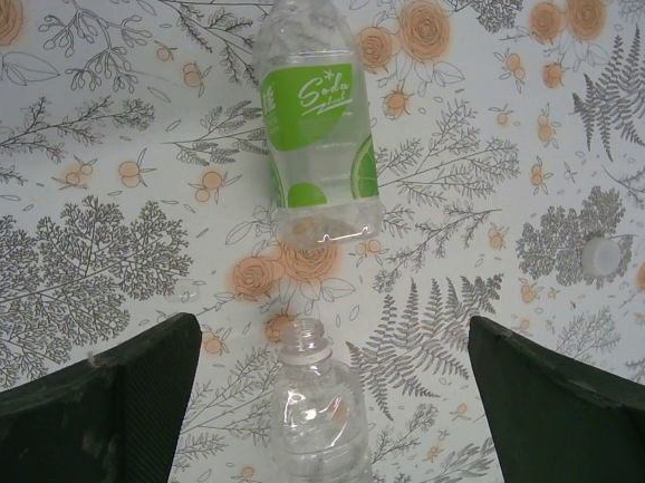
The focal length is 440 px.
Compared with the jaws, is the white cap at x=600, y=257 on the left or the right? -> Right for the white cap at x=600, y=257.
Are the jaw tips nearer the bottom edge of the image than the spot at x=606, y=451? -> No.
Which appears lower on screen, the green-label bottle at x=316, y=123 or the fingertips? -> The fingertips are lower in the 2D image.
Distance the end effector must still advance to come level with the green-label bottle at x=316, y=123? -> Close to 12.4cm.
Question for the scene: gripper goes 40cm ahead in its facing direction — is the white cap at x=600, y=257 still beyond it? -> No
